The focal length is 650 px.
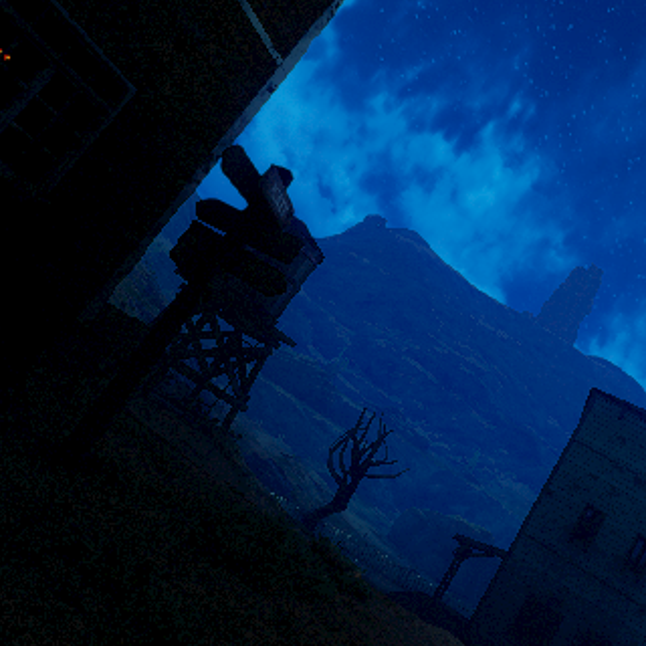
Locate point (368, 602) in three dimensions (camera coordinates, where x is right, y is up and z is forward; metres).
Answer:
(0.60, -3.54, 8.09)

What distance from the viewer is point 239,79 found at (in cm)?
812

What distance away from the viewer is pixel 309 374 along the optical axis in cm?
7375

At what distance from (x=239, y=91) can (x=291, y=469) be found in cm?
3766

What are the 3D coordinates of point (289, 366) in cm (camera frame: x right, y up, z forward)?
(-327, -492, 7217)

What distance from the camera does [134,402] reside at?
16.0m

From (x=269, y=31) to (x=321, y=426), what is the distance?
64.0 m

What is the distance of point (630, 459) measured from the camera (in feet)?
73.7

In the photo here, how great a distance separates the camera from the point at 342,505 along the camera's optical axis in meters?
28.3

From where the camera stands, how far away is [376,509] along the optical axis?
229 ft

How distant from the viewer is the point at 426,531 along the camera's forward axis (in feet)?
172

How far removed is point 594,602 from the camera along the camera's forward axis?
21177mm

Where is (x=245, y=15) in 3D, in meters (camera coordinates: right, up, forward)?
(-0.85, 3.56, 7.83)

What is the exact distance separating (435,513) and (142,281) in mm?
31483

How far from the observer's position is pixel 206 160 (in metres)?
8.22
